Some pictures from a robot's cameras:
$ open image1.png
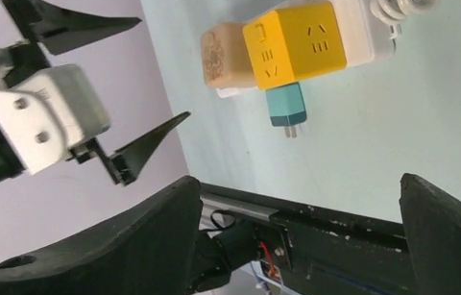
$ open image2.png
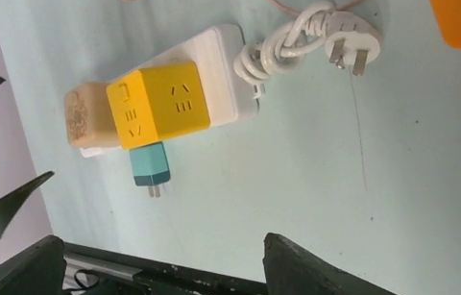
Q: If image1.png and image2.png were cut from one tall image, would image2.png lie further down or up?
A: Up.
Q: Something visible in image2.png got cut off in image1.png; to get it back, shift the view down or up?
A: Up.
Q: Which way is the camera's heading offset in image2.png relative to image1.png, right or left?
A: Right.
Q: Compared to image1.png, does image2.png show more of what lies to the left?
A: No.
